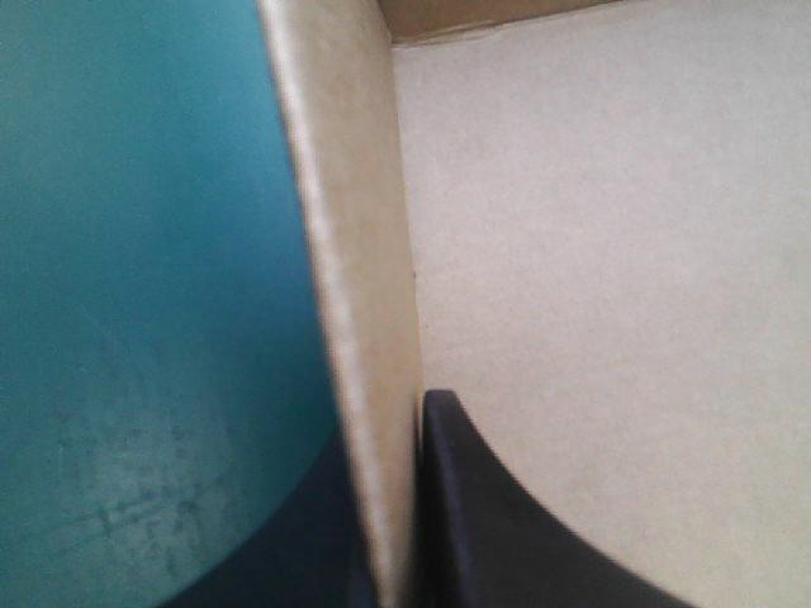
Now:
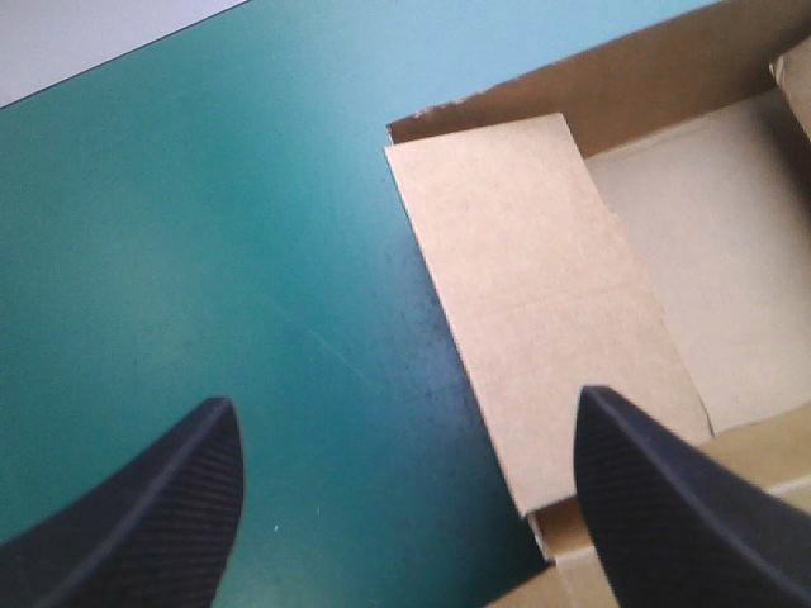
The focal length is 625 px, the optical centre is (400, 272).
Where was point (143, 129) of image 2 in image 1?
out of view
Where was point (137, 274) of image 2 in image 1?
out of view
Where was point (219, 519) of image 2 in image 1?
on the gripper
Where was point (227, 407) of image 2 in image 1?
on the gripper
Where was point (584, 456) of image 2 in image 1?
on the gripper
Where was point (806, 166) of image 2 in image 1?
out of view
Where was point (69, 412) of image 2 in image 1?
out of view
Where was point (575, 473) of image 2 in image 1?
on the gripper
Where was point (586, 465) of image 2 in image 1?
on the gripper
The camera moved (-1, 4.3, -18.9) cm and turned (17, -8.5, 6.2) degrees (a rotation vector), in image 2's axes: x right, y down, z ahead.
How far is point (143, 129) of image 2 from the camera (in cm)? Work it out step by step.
Same point in image 1: out of view, so can't triangulate
Estimated depth: about 45.5 cm
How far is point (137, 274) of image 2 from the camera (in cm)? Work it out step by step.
Same point in image 1: out of view, so can't triangulate
Estimated depth: about 42.6 cm
